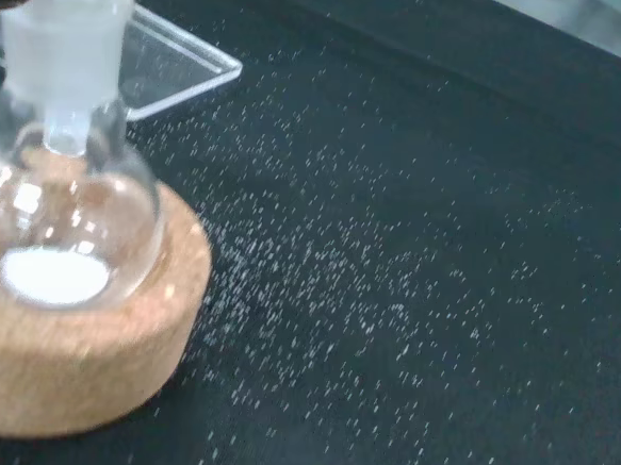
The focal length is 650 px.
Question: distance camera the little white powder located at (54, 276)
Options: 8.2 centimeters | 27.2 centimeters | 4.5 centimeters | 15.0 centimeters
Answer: 15.0 centimeters

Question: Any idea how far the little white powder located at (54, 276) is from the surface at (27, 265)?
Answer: 0.6 centimeters

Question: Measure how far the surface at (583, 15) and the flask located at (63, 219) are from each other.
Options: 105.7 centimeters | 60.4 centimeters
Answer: 105.7 centimeters

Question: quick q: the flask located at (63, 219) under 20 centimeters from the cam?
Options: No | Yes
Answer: Yes

